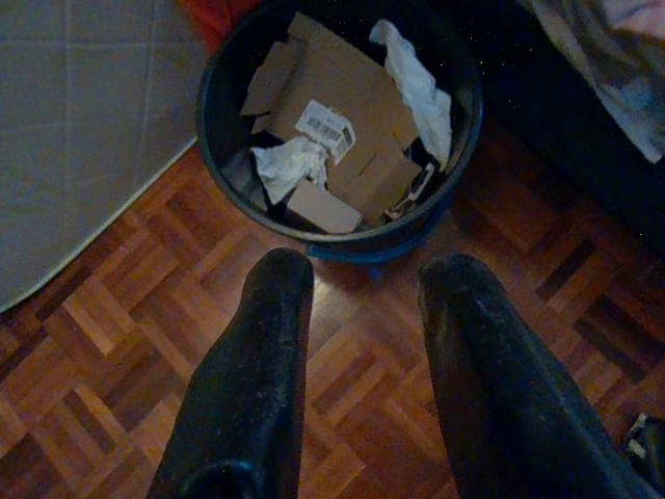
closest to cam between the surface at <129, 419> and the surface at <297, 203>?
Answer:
surface at <297, 203>
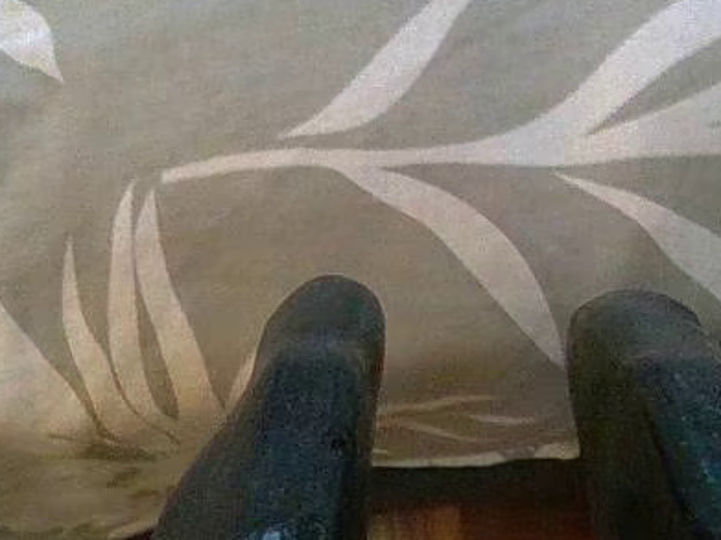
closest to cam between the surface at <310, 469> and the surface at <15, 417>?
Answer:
surface at <310, 469>
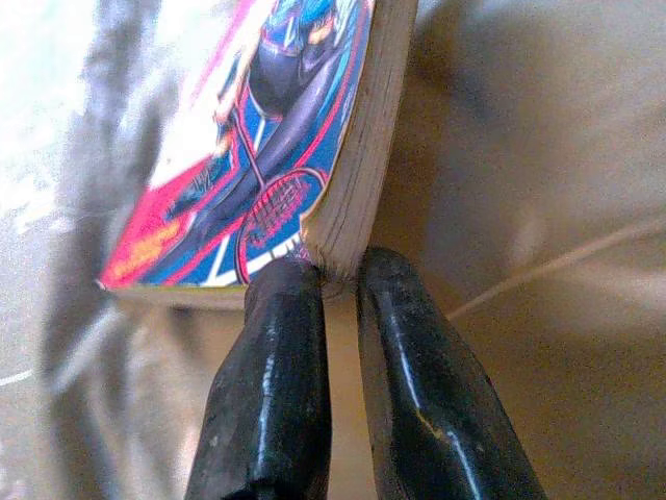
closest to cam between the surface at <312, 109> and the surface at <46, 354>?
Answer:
surface at <312, 109>
